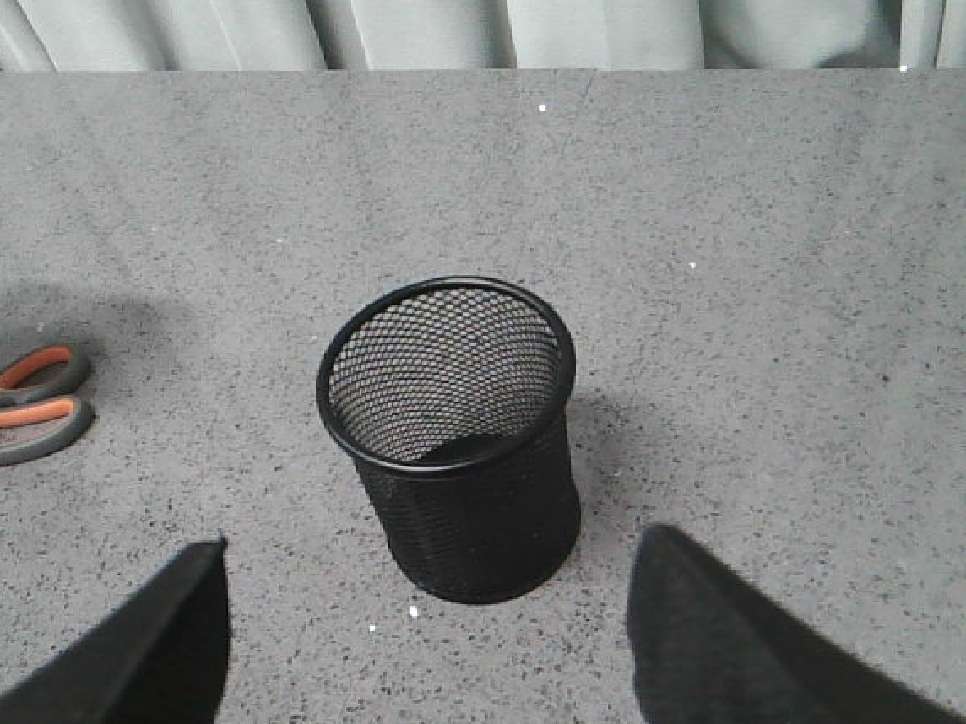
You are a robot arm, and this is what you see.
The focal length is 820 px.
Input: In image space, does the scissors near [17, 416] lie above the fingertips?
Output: yes
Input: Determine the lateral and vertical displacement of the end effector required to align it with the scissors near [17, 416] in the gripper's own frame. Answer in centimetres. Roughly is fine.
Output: 21 centimetres to the left, 10 centimetres down
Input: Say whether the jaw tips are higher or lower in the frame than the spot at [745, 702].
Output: higher
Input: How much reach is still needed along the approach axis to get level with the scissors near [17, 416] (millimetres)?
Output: 302 millimetres
